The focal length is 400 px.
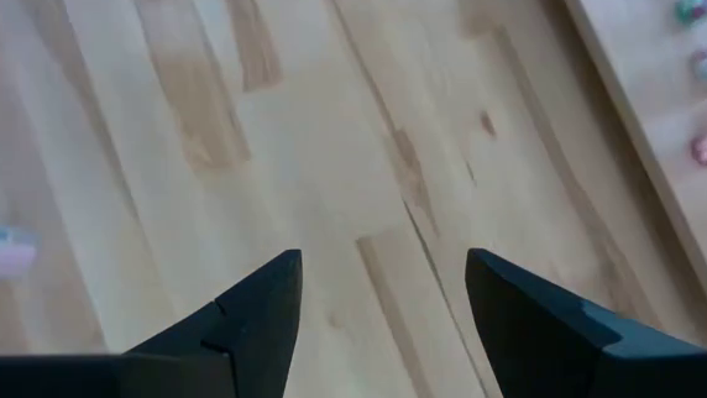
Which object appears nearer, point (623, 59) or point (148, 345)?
point (148, 345)

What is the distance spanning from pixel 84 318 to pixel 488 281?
279mm

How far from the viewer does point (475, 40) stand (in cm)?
31.6

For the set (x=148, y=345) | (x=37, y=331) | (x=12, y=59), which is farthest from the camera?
(x=12, y=59)

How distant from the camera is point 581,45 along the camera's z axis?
12.67 inches

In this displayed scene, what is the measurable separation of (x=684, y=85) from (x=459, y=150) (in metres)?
0.16

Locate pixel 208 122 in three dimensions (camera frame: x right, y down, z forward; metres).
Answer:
(-0.105, -0.055, 0.290)

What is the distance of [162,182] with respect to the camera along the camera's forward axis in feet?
0.92

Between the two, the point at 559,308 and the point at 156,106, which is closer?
the point at 559,308

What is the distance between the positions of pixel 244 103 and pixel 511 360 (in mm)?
262

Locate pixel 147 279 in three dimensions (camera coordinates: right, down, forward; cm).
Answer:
(-14.0, 5.5, 27.0)

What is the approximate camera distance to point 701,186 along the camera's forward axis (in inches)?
10.34

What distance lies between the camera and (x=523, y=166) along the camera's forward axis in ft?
0.99

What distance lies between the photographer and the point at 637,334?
61mm

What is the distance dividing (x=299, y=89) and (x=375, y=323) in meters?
0.18

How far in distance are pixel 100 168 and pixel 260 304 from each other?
265 millimetres

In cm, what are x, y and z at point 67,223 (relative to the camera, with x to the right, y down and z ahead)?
(-19.6, 1.7, 27.2)

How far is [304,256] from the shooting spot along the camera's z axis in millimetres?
281

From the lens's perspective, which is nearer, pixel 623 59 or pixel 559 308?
pixel 559 308

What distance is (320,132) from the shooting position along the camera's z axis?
29.5 cm

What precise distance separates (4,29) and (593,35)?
42.1 cm

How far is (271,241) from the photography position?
0.920ft

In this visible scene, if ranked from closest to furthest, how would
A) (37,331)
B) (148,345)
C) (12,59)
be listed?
(148,345), (37,331), (12,59)
